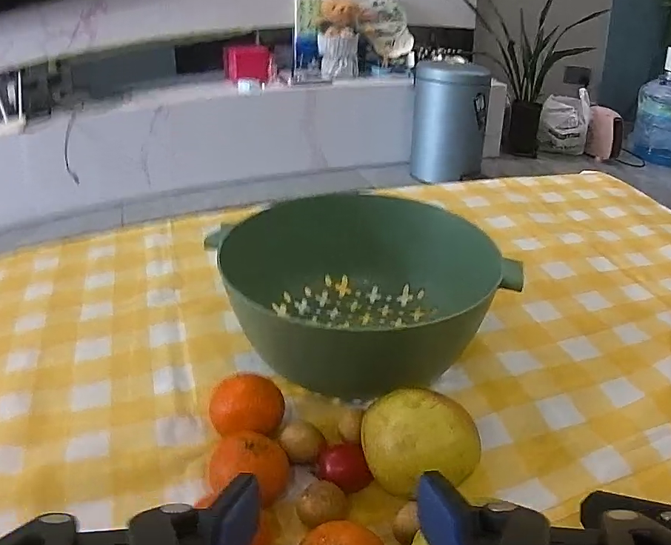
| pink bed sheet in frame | 0 |
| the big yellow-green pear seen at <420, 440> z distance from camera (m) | 0.27 |
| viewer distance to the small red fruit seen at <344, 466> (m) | 0.29 |
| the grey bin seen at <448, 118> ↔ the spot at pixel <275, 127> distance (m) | 0.55 |
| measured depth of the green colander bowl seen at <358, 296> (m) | 0.47 |
